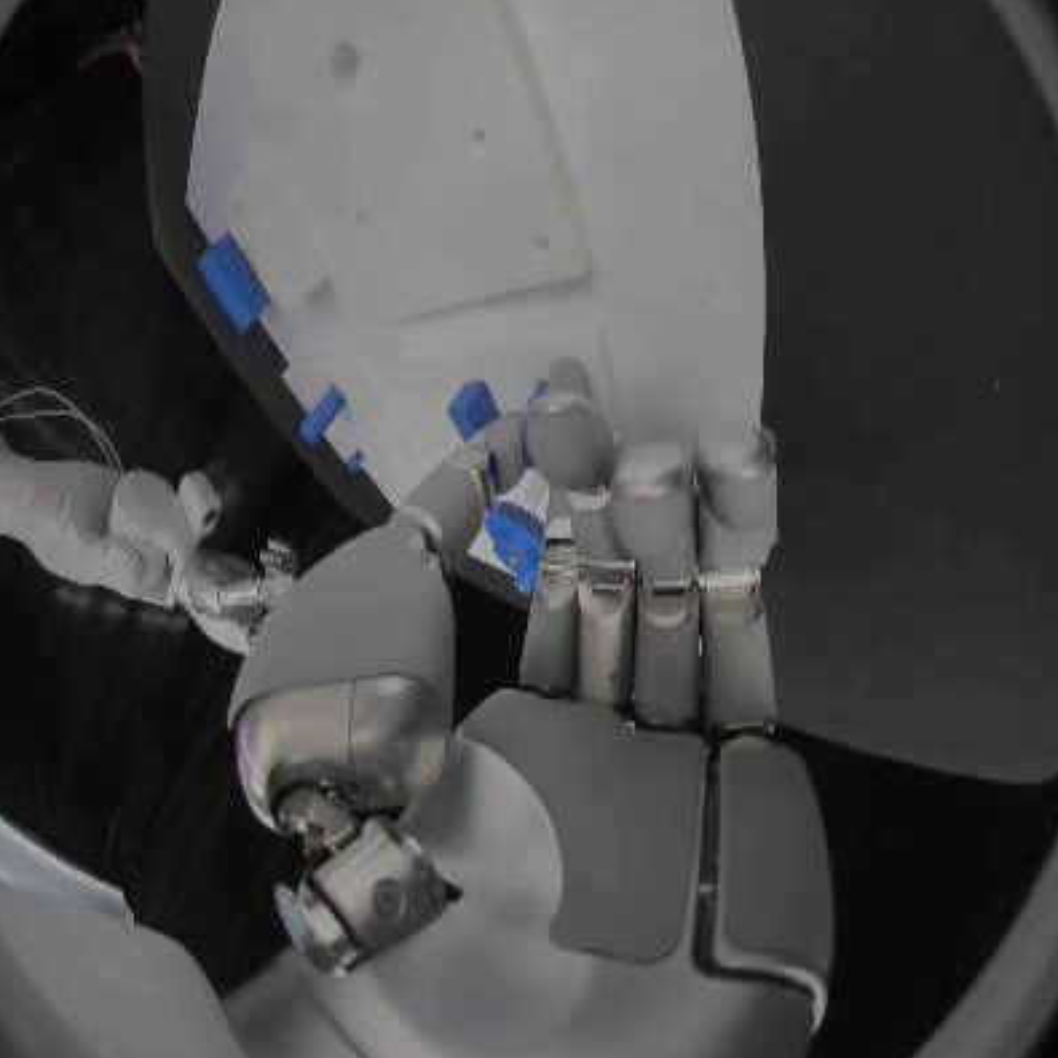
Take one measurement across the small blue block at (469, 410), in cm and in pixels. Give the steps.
Real size ≈ 2.0 cm
Opposite edges: (454, 423), (492, 393)
Apparent size = √((492 − 454)² + (423 − 393)²) = 48 px
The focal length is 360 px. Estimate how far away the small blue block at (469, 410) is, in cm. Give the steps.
Depth = focal length × real size / apparent size = 360 × 2.0 / 48 = 15.0 cm
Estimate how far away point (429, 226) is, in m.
0.12
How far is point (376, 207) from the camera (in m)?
0.12
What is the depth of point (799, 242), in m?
0.07
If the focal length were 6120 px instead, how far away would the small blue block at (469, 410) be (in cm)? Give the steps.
Depth = focal length × real size / apparent size = 6120 × 2.0 / 48 = 255.0 cm
